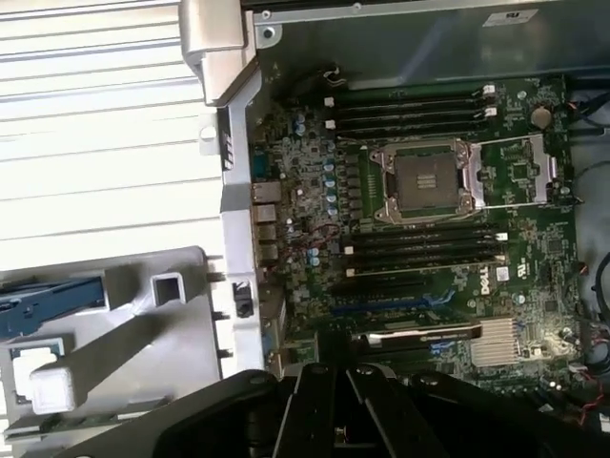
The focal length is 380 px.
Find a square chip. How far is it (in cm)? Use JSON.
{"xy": [426, 178], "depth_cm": 35.5}
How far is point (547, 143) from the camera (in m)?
0.357
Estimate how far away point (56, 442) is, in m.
0.374
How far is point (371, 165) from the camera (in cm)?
35.4
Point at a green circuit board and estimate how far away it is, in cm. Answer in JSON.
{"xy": [424, 272], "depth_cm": 35.9}
